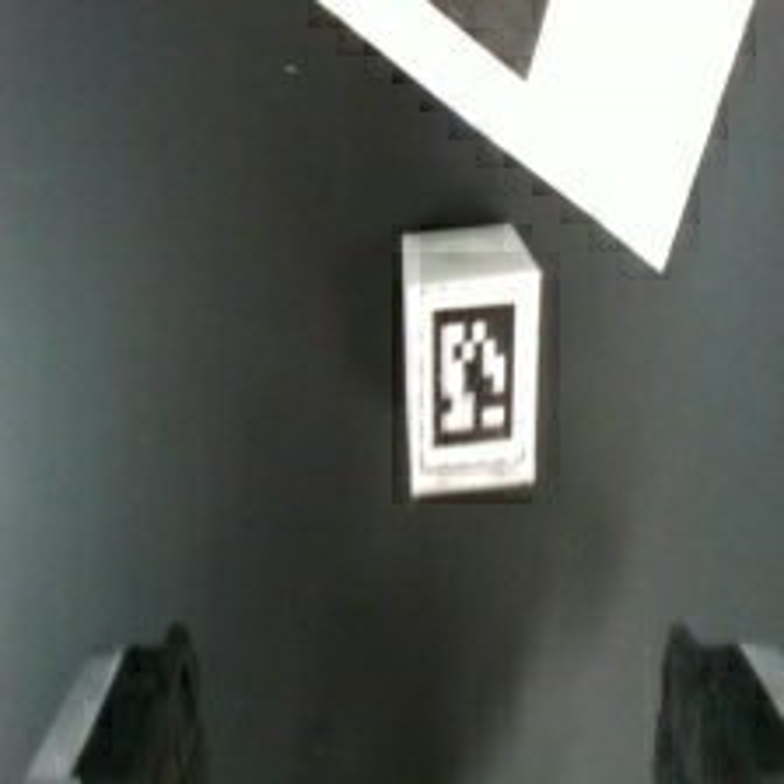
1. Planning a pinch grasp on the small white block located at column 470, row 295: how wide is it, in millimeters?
31 mm.
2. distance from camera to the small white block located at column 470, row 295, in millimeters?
129 mm.
